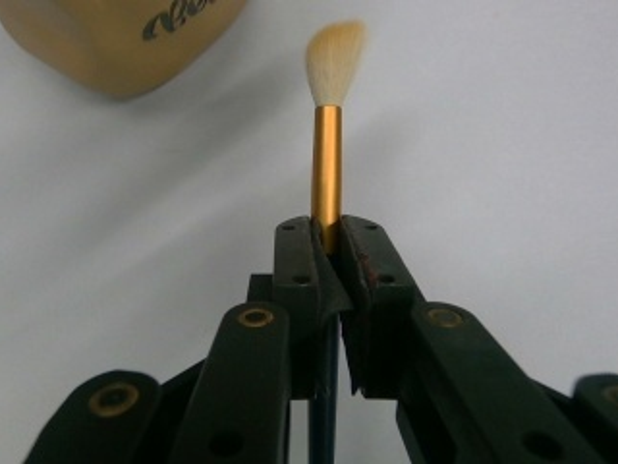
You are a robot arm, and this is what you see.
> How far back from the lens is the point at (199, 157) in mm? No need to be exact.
143 millimetres
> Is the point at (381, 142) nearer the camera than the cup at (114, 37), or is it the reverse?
the cup at (114, 37)
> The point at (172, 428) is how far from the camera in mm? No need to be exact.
62 millimetres
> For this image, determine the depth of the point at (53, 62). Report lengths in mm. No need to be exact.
119 millimetres
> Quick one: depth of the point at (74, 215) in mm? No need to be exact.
137 millimetres
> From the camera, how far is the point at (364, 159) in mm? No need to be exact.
149 millimetres
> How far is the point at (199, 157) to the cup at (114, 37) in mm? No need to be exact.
47 millimetres
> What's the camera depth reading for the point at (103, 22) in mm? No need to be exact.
98 millimetres
